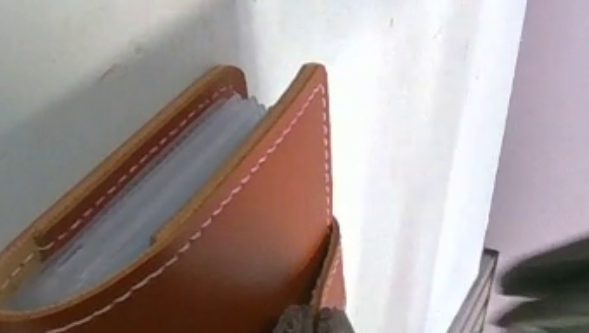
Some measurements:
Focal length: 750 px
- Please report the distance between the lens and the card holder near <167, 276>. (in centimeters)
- 10.5 cm
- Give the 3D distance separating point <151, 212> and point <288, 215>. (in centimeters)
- 2.8 cm
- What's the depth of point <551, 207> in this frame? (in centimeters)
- 61.4 cm
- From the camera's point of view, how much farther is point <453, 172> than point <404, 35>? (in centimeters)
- 13.8 cm
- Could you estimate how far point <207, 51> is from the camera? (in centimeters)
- 14.2 cm
